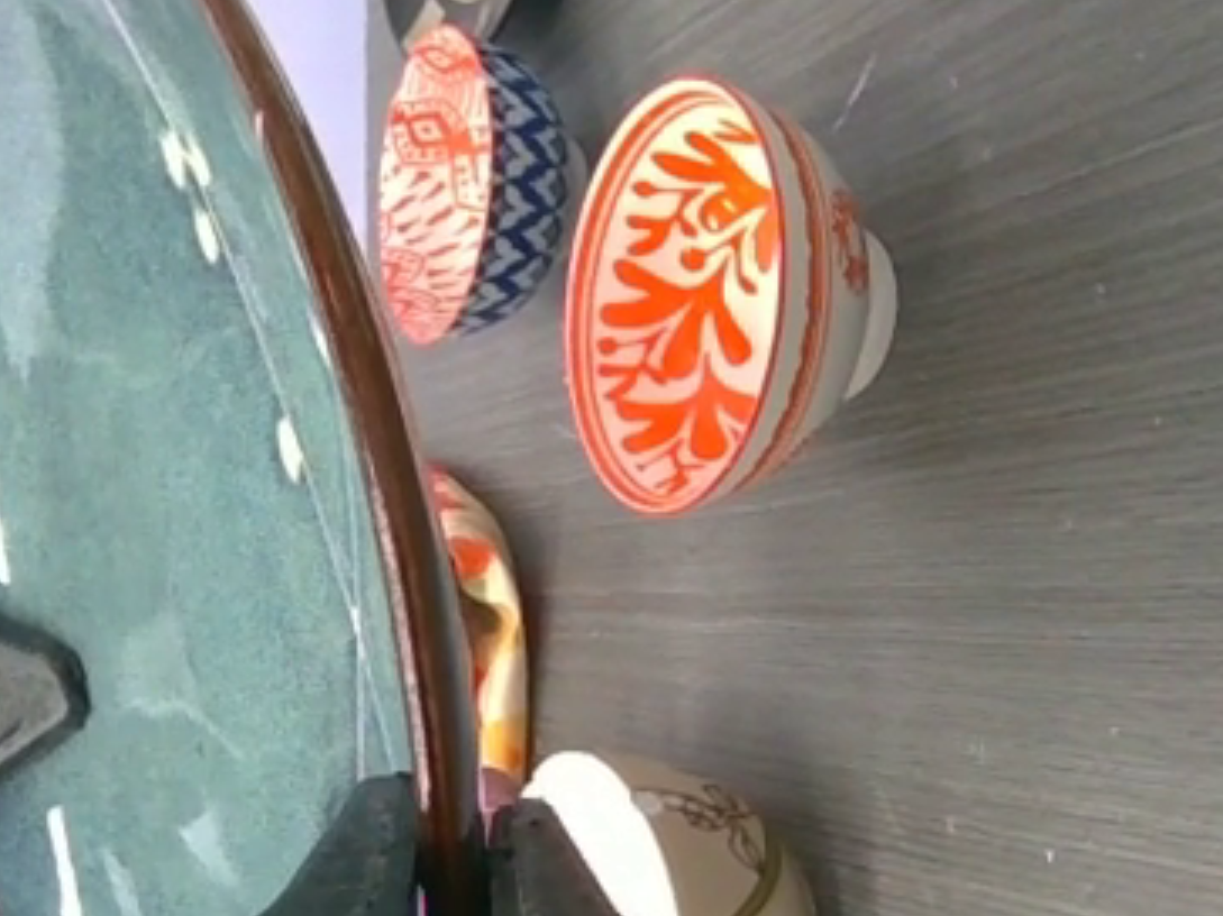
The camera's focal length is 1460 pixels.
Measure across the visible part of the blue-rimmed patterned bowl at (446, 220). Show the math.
Actual size ≈ 9.9 cm
Edge pixels: (478, 42), (478, 328)
Size in the image = 328 − 42 = 286 px
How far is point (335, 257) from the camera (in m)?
0.129
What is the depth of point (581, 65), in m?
0.556
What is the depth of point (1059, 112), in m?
0.334
